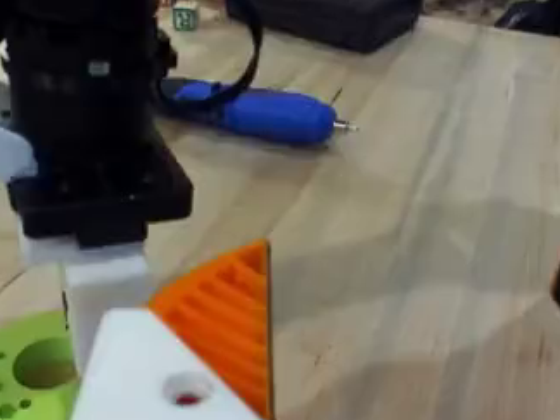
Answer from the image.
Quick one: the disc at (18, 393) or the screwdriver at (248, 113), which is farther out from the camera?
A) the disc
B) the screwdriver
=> B
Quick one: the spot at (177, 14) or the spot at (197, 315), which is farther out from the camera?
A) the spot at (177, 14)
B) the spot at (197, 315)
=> A
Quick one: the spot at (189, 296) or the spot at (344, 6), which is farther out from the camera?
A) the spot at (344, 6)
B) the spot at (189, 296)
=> A
